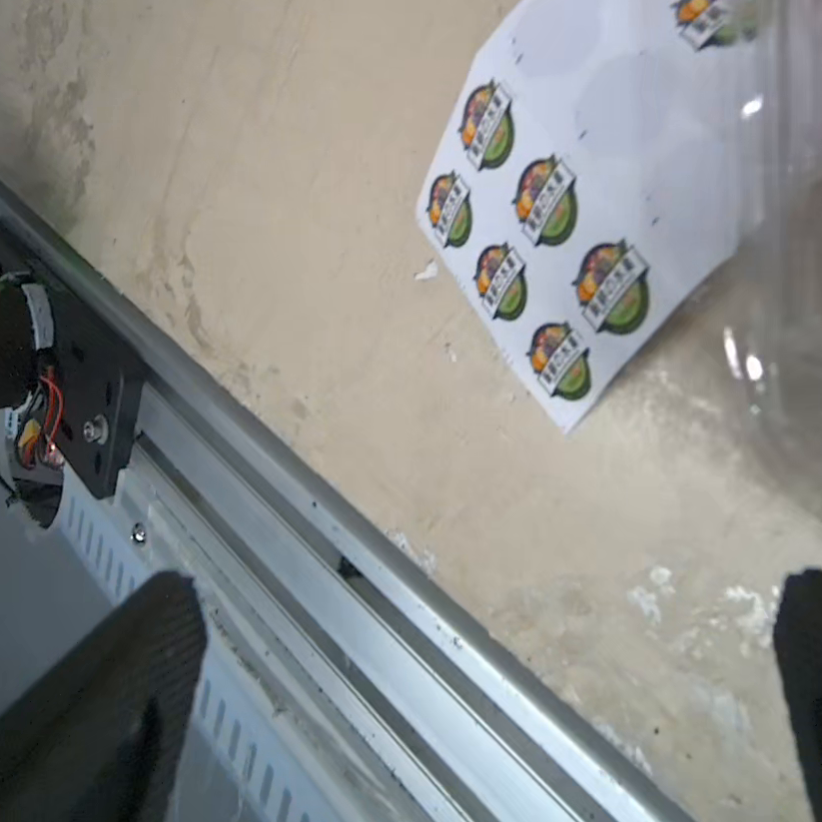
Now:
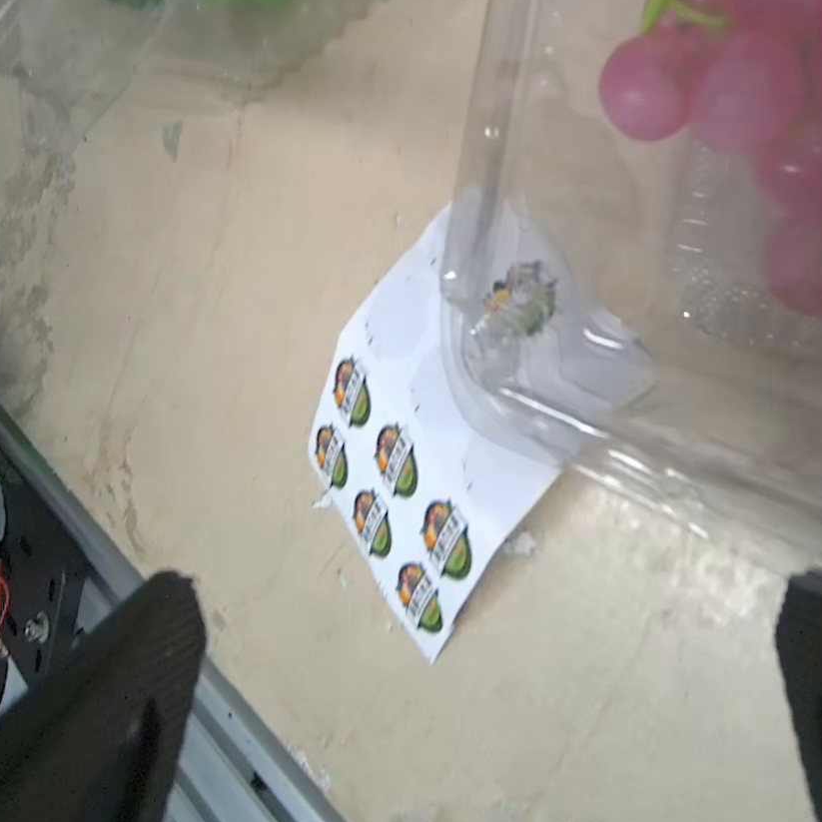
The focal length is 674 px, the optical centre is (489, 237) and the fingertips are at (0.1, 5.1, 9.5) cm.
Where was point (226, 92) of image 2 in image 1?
out of view
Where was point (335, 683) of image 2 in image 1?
[442, 462]
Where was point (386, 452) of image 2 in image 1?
[531, 194]
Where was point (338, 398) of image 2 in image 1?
[465, 137]
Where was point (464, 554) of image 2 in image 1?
[638, 303]
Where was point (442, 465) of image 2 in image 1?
[615, 198]
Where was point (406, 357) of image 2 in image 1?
[571, 72]
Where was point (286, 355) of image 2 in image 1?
[379, 115]
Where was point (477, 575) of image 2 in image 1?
[654, 326]
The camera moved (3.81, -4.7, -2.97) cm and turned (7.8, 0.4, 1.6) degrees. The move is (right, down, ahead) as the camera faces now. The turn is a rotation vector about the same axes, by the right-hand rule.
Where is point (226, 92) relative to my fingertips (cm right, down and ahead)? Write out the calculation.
In image 1: out of view, so can't triangulate
Depth by eye ≈ 28.1 cm
Right of the camera ≈ -11.0 cm
Down from the camera ≈ -5.7 cm
From the fingertips = (right, down, depth) - fingertips = (-11.0, -5.7, 28.1) - (0.1, 5.1, 9.5) = (-11.1, -10.8, 18.6) cm
Would the fingertips close on that exact spot? no
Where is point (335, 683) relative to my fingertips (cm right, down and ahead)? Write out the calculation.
In image 1: (442, 462)
Lens distortion: small, but non-square pixels can throw off triangulation
Depth by eye ≈ 22.4 cm
Right of the camera ≈ -5.1 cm
Down from the camera ≈ 13.8 cm
From the fingertips = (right, down, depth) - fingertips = (-5.1, 13.8, 22.4) - (0.1, 5.1, 9.5) = (-5.2, 8.7, 12.9) cm
Would the fingertips close on that exact spot? no
